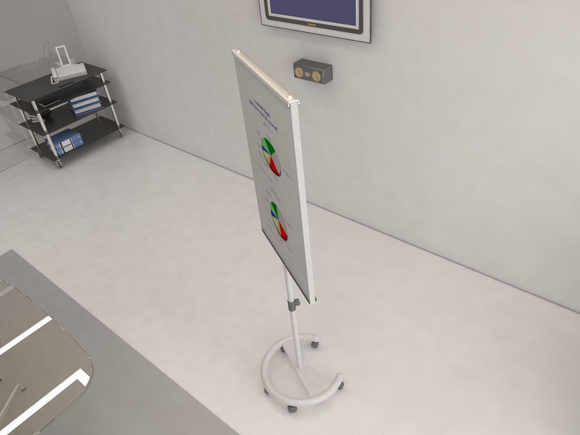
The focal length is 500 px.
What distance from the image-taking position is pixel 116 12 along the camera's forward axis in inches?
209

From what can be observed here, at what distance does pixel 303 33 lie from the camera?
381 centimetres

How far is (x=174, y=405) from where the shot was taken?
10.6 feet

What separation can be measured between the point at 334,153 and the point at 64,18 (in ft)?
12.6

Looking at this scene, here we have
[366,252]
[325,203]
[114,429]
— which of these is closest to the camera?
[114,429]

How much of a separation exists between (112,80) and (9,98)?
1148 millimetres

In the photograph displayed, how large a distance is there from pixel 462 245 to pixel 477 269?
0.23 meters

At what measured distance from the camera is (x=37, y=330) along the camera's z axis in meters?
2.88

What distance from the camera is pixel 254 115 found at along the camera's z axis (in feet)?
7.56

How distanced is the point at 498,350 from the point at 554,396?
41cm

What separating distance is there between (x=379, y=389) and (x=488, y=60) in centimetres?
213

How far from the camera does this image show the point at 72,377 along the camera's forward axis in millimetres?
2602

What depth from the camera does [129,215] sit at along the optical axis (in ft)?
16.3

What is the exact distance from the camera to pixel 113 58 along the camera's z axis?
5.83m

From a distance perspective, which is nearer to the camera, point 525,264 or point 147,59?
point 525,264

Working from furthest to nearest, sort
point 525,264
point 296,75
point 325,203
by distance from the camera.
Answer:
point 325,203 → point 296,75 → point 525,264

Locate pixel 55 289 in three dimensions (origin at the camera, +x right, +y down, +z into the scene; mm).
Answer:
(-1961, 600, 4207)

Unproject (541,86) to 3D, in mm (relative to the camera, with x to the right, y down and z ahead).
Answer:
(1446, -753, 2885)

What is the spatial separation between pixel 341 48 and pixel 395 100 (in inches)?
21.5

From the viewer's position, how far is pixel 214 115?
16.8ft

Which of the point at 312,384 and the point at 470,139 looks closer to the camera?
the point at 312,384

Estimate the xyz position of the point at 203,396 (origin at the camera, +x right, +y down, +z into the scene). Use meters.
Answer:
(-0.57, 1.17, 3.27)

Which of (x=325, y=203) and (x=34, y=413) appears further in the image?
(x=325, y=203)
